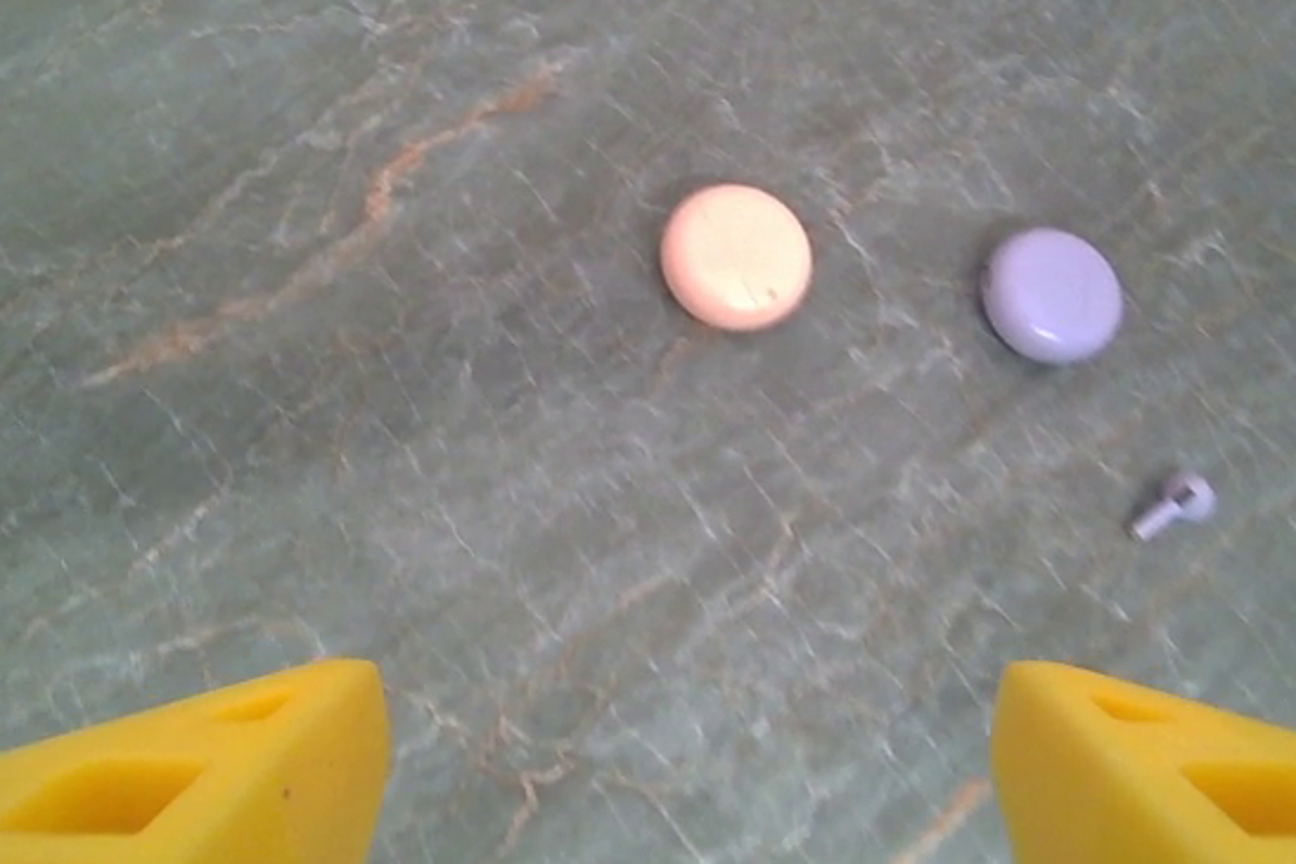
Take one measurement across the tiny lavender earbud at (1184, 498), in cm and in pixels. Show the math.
True span ≈ 2.7 cm
Edge pixels: (1141, 514), (1212, 489)
Apparent span = sqrt((1212 - 1141)^2 + (514 - 489)^2) = 75 px
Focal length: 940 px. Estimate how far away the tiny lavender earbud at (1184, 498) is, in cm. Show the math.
Depth = focal length * true span / apparent span = 940 * 2.7 / 75 = 33.8 cm
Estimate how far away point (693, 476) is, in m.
0.29
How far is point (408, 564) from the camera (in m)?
0.27
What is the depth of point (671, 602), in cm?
27.7
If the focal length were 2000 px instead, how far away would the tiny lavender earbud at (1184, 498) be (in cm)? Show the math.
Depth = focal length * true span / apparent span = 2000 * 2.7 / 75 = 72.0 cm
